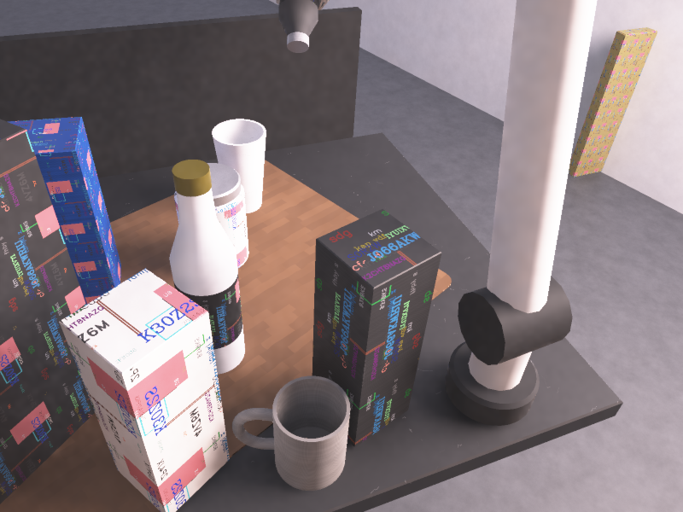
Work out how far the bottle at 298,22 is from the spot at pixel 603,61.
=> Approximately 212 cm.
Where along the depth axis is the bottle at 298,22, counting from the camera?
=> Approximately 78 cm.
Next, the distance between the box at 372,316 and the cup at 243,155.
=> Approximately 38 cm.
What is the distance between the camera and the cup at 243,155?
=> Approximately 74 cm.
